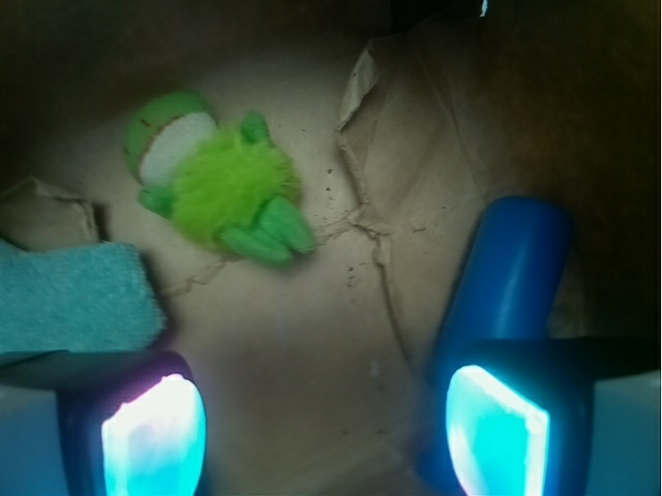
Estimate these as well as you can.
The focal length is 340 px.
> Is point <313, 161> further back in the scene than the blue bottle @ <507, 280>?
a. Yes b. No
a
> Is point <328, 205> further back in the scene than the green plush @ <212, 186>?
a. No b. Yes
b
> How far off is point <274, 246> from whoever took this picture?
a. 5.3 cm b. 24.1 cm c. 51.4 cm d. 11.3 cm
d
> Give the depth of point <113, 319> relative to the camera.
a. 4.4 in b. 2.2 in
a
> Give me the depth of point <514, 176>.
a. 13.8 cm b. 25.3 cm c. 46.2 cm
a
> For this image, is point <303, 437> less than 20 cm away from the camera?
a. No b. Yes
b
